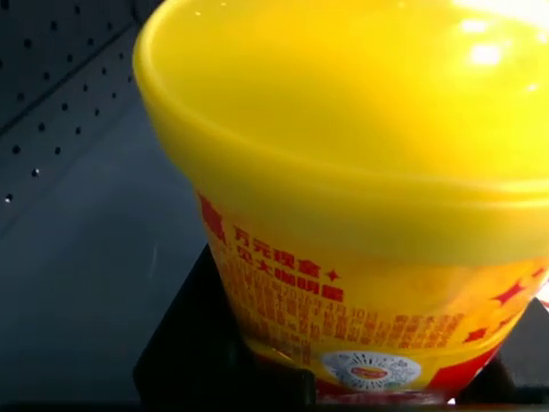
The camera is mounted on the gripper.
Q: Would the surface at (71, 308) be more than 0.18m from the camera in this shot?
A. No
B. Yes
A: B
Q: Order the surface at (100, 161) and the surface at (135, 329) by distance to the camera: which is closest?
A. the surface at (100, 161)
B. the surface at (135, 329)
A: B
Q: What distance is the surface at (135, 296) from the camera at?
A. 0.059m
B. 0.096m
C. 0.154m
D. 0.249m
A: D
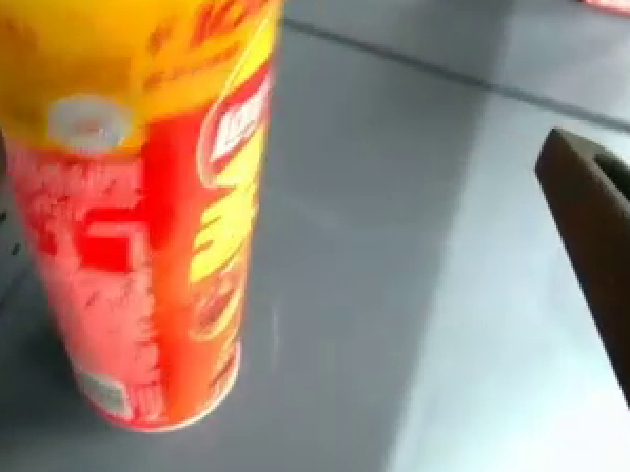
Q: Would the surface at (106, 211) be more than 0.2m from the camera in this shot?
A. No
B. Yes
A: A
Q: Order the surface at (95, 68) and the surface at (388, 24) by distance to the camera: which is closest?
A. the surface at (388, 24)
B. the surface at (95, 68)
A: B
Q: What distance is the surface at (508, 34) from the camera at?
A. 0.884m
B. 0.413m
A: B
